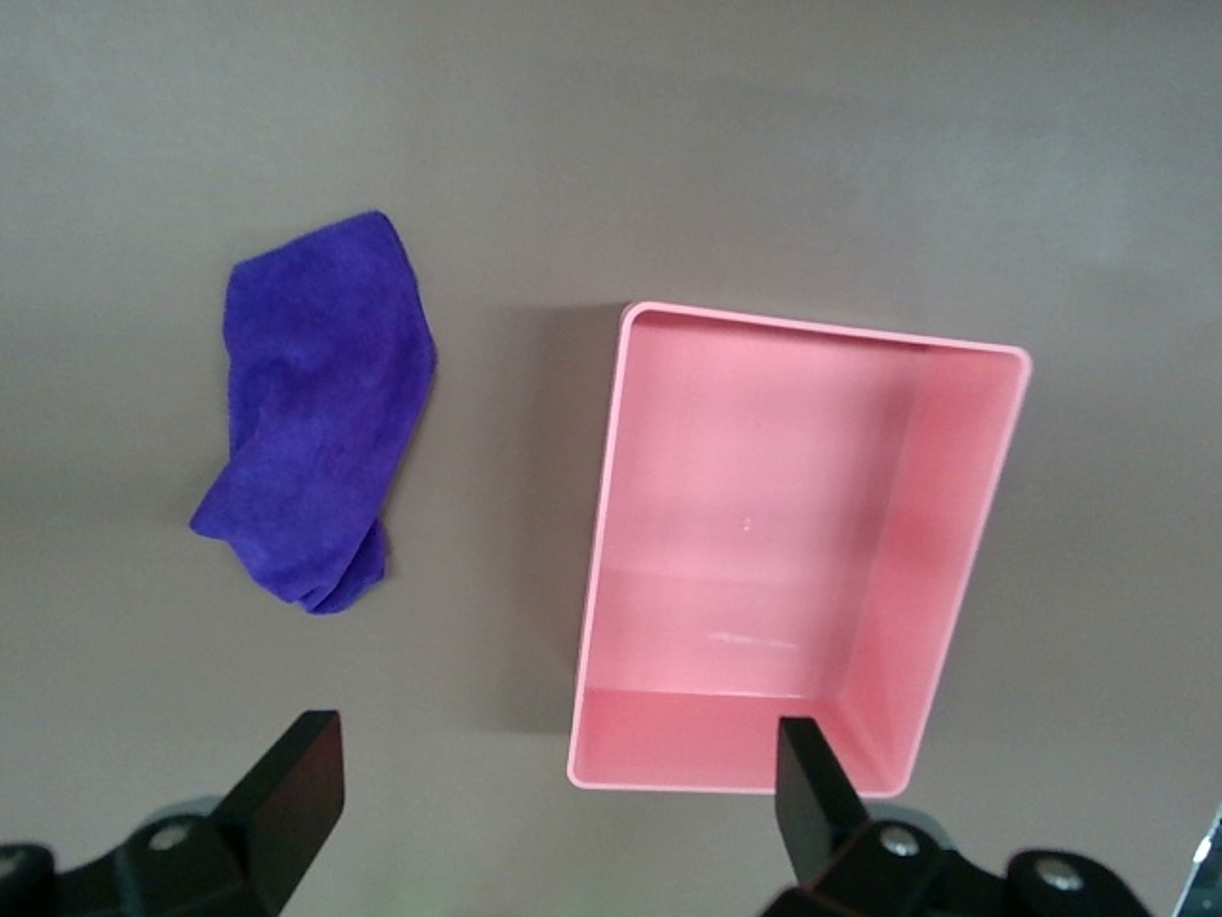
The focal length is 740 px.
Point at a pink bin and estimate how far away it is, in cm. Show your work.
Position in the image: (799, 469)
Edges: (769, 792), (827, 326)
Span in pixels = √((827 - 769)² + (792 - 326)²) = 470 px
Real span ≈ 32.6 cm
Distance from the camera = focal length × real span / span in pixels = 740 × 32.6 / 470 = 51.3 cm
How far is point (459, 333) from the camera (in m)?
0.493
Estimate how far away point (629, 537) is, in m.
0.545
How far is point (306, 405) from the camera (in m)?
0.483
